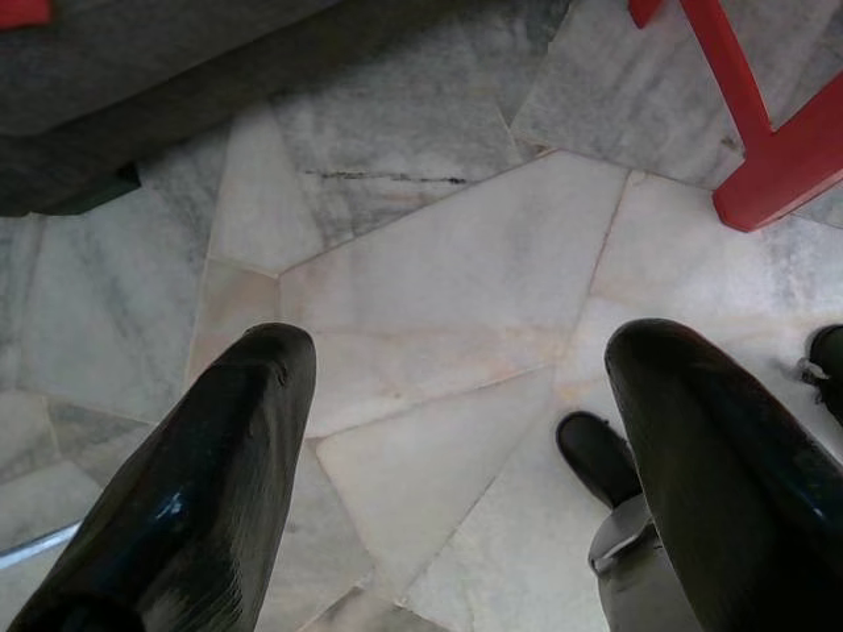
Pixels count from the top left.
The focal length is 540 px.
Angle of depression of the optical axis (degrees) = 78
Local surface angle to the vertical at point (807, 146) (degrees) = 8
